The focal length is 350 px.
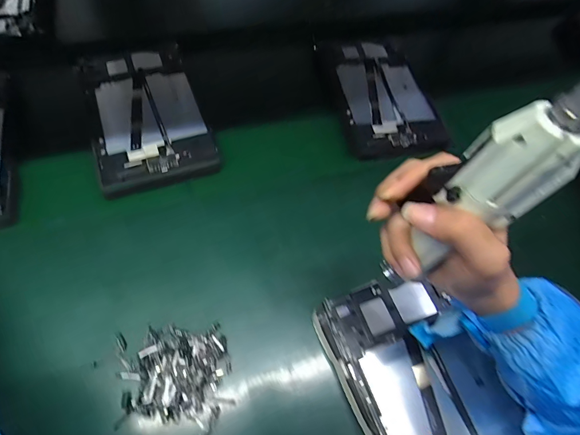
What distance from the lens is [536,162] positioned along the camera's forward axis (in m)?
0.174

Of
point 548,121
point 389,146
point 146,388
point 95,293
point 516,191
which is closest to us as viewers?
point 548,121

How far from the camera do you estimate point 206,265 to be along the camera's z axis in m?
0.417

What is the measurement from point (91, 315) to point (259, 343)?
0.182 metres

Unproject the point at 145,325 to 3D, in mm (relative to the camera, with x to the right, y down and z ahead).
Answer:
(-156, 117, 373)

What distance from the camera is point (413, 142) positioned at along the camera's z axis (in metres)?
0.507

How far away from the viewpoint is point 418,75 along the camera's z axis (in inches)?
57.12

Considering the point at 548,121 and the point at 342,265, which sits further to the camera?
the point at 342,265

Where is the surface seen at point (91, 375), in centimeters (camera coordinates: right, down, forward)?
(-19.4, 15.5, 33.5)

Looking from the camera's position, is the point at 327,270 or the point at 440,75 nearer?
the point at 327,270

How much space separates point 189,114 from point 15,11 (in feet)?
1.199

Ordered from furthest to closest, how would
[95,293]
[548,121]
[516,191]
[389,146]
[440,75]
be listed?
1. [440,75]
2. [389,146]
3. [95,293]
4. [516,191]
5. [548,121]

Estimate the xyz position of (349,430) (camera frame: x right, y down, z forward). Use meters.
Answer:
(0.057, 0.207, 0.342)

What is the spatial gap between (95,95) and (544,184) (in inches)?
21.25

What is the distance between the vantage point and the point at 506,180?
18.8cm

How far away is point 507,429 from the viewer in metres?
0.343

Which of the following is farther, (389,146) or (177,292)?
(389,146)

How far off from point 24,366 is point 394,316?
0.368 meters

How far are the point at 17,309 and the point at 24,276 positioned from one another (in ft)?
0.116

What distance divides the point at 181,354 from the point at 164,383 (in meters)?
0.029

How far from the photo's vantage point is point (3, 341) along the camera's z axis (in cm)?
32.7

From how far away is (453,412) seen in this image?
1.113 ft

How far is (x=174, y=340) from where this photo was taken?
0.357 m
